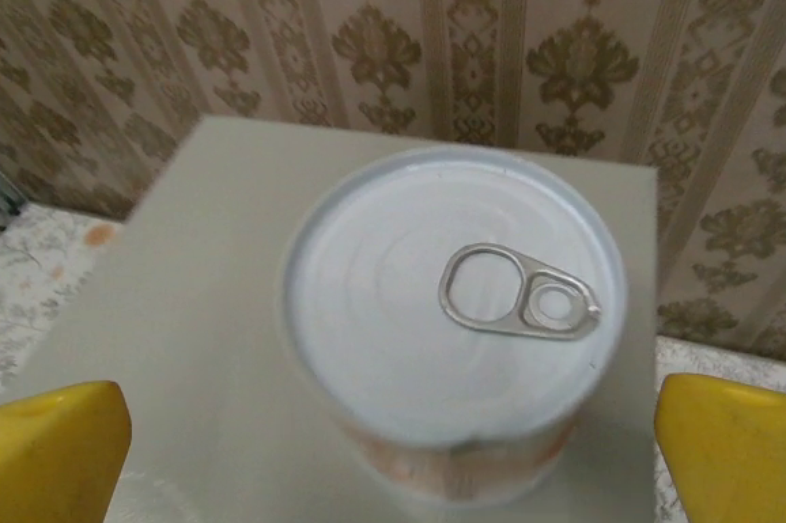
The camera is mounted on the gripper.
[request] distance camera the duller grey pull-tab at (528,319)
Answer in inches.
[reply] 4.3
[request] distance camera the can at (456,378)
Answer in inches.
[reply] 4.1
